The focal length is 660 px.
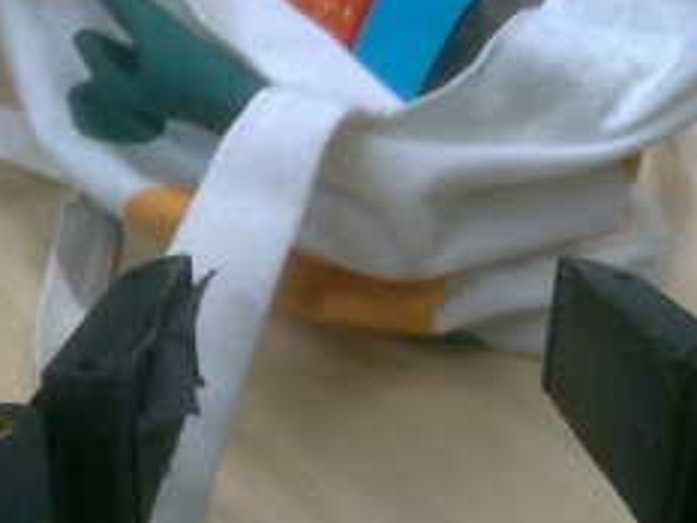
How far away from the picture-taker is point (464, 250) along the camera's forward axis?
168 millimetres

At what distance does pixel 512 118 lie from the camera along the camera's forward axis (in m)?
0.150

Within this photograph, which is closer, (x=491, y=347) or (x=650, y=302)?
(x=650, y=302)

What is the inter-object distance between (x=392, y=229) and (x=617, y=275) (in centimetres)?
6.7

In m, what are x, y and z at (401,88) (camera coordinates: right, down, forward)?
(0.014, -0.047, 0.179)

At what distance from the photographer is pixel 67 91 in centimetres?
22.1

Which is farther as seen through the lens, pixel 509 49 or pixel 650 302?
pixel 509 49

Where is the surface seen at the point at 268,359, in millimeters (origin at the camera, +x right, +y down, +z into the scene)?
(-27, 33, 219)

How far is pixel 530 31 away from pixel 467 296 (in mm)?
73

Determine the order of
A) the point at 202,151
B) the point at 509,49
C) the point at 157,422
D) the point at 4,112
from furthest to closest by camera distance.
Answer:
the point at 4,112 > the point at 202,151 > the point at 509,49 > the point at 157,422

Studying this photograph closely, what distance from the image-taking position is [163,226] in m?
0.173

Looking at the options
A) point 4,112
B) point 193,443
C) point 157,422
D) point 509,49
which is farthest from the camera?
point 4,112

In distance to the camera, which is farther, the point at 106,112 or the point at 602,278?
the point at 106,112

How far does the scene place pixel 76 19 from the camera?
24.1 cm

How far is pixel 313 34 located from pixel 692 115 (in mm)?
102

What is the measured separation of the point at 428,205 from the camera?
14.9 cm

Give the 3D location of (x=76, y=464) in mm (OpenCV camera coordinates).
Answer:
(-29, 22, 68)

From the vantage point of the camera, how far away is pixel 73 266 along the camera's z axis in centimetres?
22.9

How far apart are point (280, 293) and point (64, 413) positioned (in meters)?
0.120

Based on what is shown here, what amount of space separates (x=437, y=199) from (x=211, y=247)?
53 mm

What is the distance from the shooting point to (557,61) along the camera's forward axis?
0.151 metres

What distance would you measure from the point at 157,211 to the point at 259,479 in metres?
0.084

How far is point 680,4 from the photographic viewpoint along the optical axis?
0.173 metres
